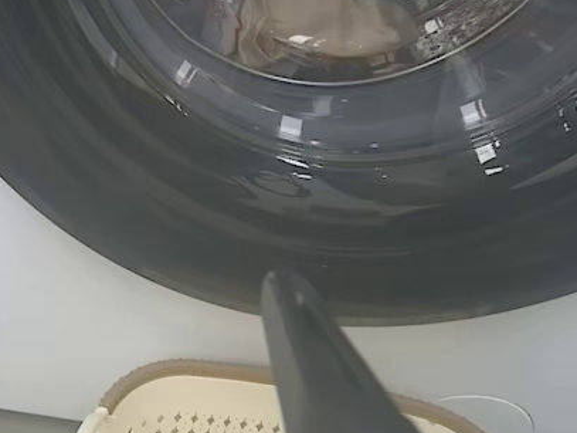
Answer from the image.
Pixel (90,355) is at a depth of 49.6 centimeters.
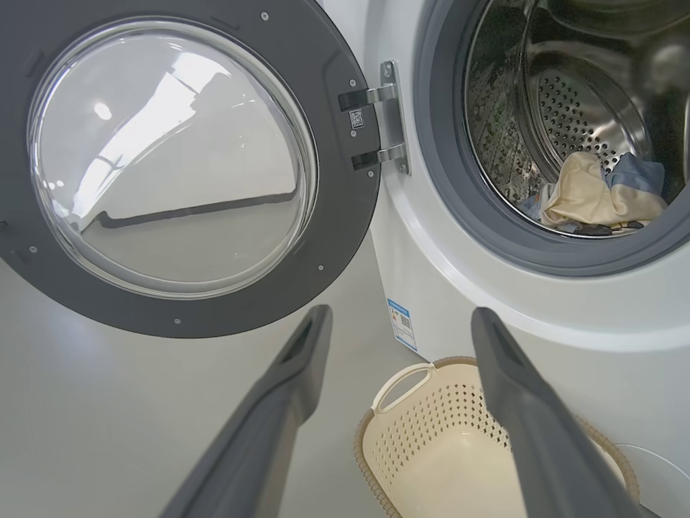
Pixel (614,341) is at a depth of 30.9 centimeters.
